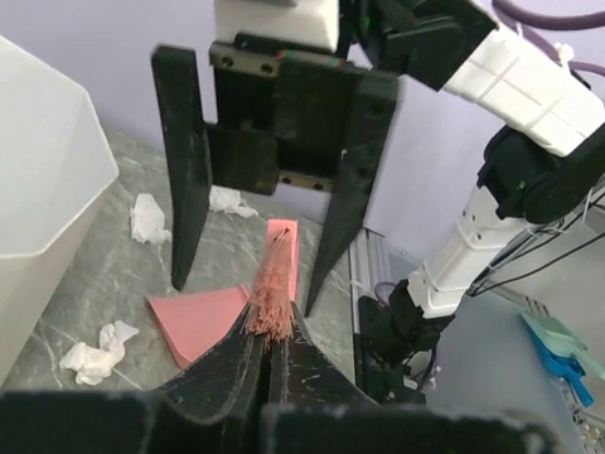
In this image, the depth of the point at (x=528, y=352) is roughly 1002mm.
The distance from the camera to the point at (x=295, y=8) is 223mm.
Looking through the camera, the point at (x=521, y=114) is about 409mm away.
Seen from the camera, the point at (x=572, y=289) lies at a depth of 1096mm.
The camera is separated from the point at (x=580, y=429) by 911mm.
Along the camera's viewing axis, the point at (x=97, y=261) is 614mm out.
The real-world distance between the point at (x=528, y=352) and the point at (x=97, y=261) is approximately 848mm.
